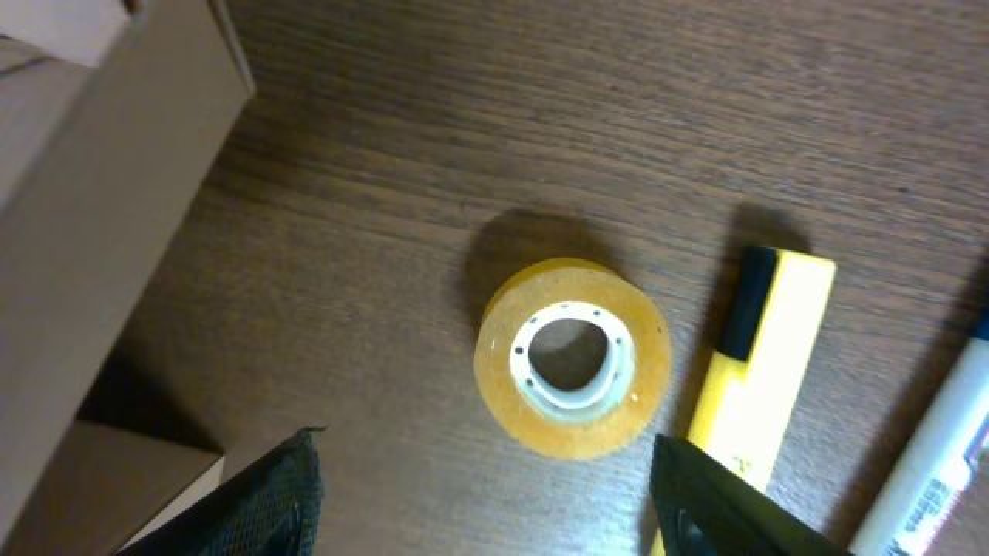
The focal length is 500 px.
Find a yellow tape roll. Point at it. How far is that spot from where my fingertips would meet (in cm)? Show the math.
Where the fingertips would meet: at (489, 460), depth ≈ 9.5 cm
Yellow tape roll: at (578, 423), depth ≈ 14.5 cm
Ahead = object depth - fingertip depth = 14.5 - 9.5 = 5.0 cm
Right of the fingertips ≈ 2.6 cm
Down from the fingertips ≈ 0.8 cm
Straight-line distance = √(ahead² + right² + down²) = √(5.0² + 2.6² + 0.8²) = 5.7 cm
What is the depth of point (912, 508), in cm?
15.0
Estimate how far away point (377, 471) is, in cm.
16.9
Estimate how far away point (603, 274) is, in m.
0.137
